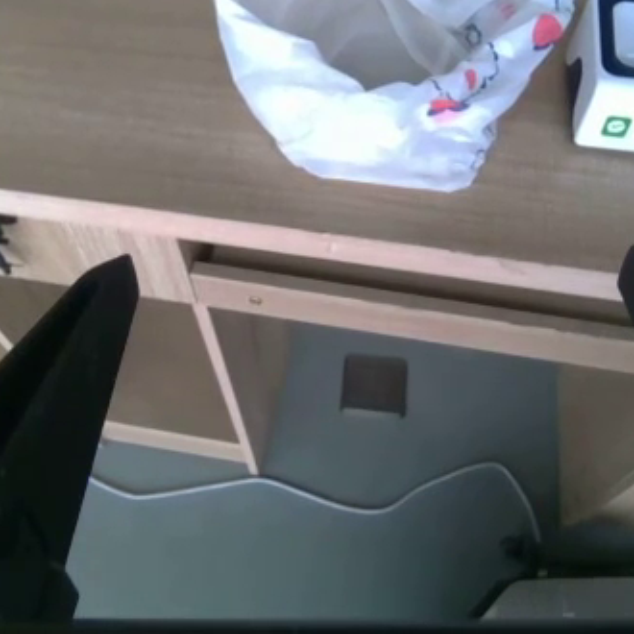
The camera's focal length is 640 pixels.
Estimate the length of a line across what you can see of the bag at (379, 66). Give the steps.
Real size ~ 22.2 cm
Opposite edges: (231, 66), (536, 66)
Apparent size = 536 - 231 = 305 px
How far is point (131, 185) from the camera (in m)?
0.46
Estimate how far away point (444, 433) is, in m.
1.11
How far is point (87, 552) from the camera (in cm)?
100.7
